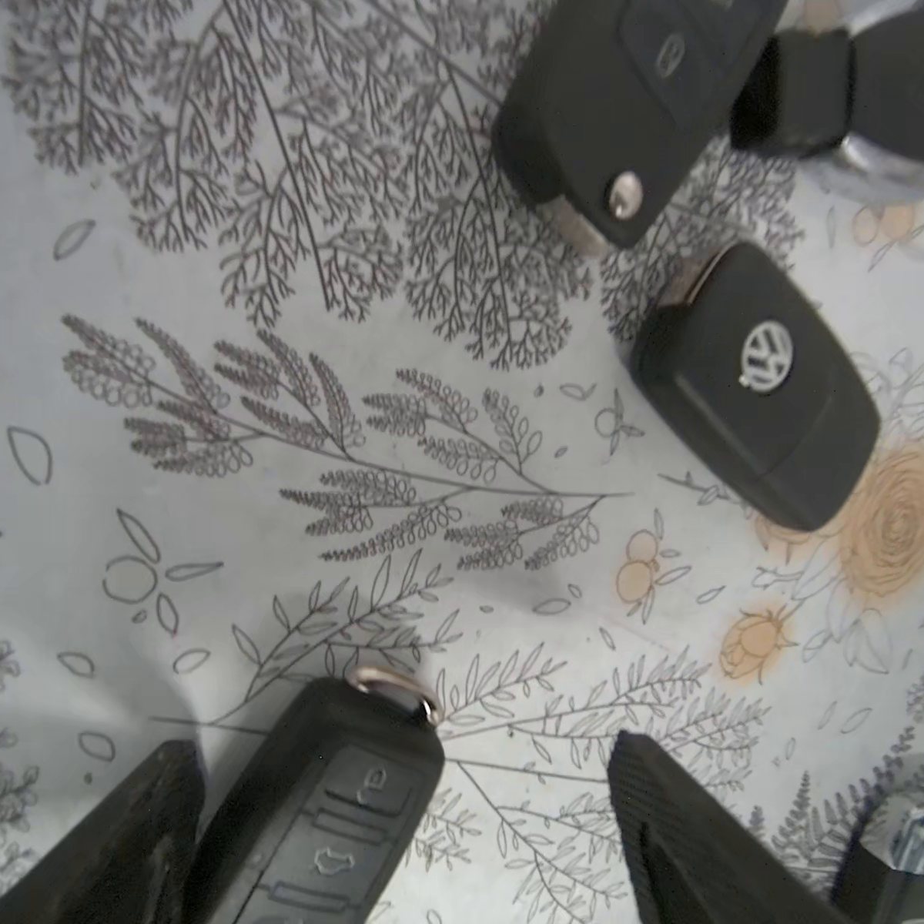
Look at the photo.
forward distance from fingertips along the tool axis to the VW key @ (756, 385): 3.4 cm
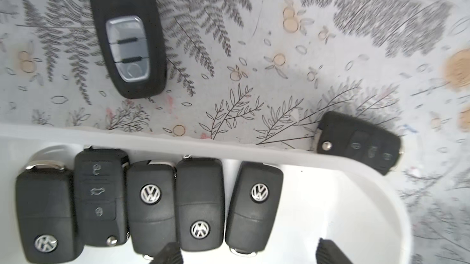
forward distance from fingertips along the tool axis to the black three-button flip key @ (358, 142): 6.9 cm
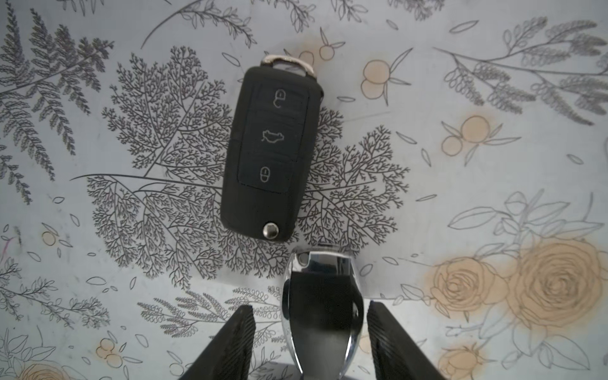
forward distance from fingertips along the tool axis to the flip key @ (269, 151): 1.7 cm
